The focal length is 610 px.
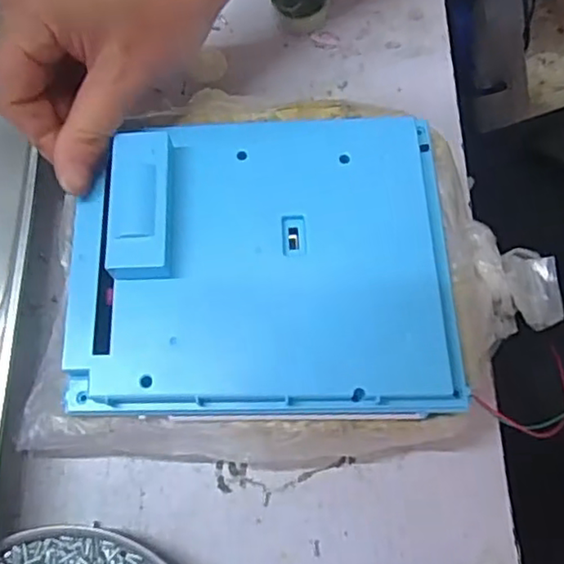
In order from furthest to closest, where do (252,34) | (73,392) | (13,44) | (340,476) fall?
(252,34), (340,476), (73,392), (13,44)

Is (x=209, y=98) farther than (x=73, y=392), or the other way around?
(x=209, y=98)

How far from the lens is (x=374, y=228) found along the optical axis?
0.26 m

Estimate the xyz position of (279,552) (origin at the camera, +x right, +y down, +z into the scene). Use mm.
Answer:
(-2, 117, 280)

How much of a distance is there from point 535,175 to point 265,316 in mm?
230

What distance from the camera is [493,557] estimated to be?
28.5 cm

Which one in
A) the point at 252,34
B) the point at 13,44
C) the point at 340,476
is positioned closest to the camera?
the point at 13,44

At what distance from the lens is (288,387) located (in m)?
0.24

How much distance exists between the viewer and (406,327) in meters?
0.25

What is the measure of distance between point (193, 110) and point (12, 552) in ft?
0.69

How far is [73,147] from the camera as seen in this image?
9.45 inches

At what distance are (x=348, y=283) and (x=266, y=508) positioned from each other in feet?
0.36

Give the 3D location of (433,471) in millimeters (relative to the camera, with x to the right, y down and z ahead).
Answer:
(67, 84, 292)

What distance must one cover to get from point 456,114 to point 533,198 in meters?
0.09

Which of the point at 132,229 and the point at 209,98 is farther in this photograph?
the point at 209,98

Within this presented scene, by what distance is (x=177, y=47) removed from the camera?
23.2 centimetres

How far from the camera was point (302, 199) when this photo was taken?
0.26 metres

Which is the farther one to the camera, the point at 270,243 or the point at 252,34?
the point at 252,34

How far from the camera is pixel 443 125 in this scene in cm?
33.6

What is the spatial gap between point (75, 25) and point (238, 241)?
106mm

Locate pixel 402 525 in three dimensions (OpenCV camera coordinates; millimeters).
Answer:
(52, 105, 286)

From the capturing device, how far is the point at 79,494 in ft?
0.92

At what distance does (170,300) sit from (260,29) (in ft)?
0.62
